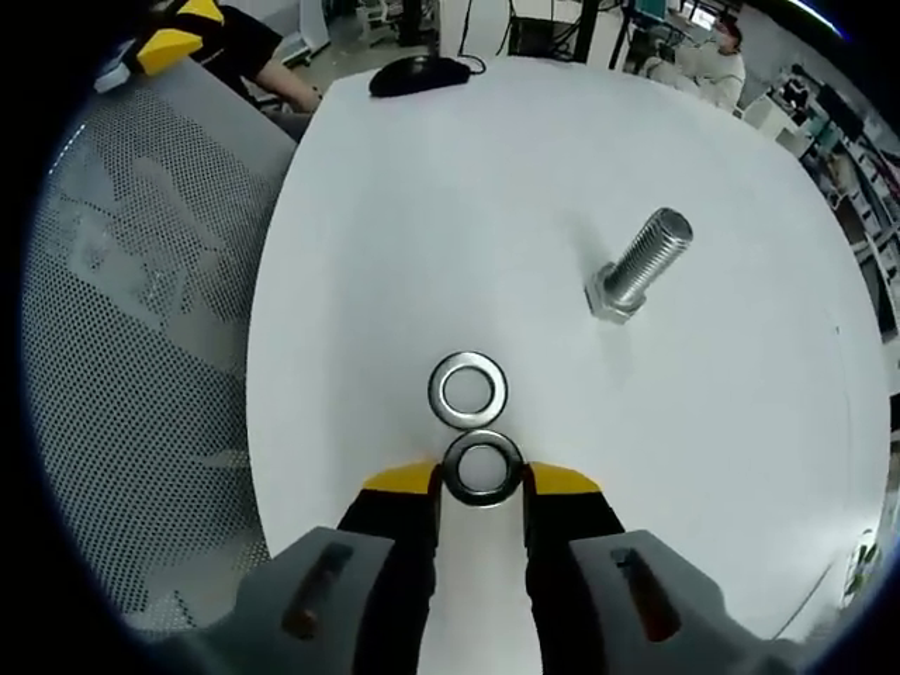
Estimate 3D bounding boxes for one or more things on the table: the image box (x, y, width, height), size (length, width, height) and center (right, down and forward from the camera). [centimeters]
- silver metal bolt: [585, 208, 108, 115], [2.5, 2.3, 6.8], [8.1, -2.7, 11.3] cm

